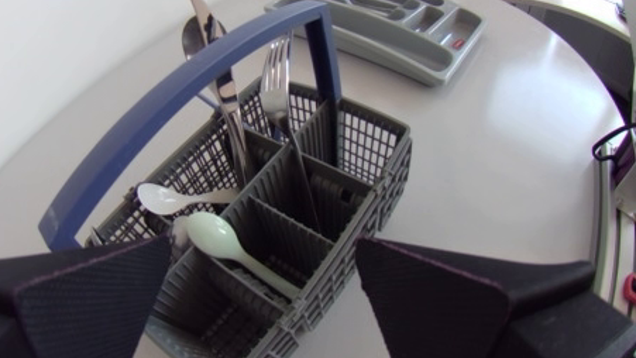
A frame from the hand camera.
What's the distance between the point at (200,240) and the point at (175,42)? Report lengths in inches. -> 23.0 inches
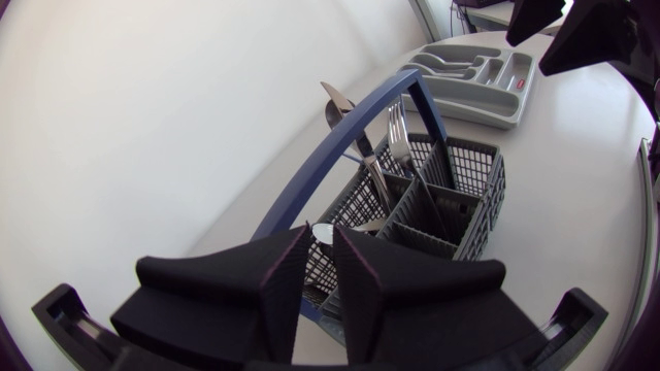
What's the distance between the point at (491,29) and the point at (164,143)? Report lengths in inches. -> 54.9 inches
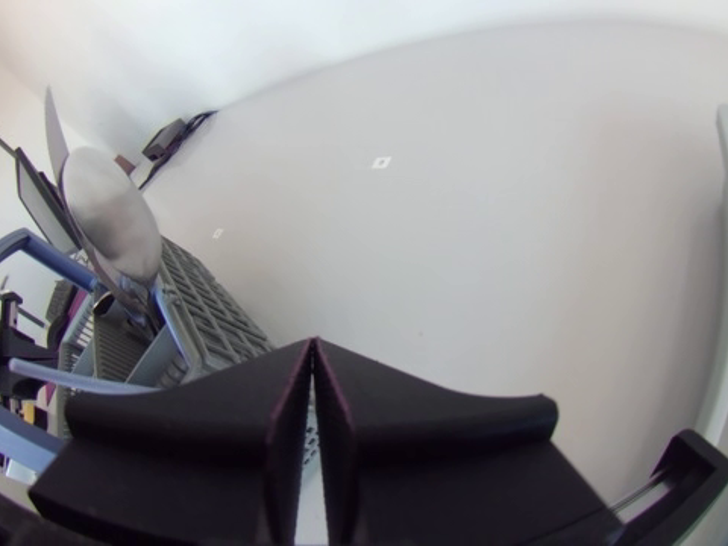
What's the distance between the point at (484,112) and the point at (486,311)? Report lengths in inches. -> 7.6 inches
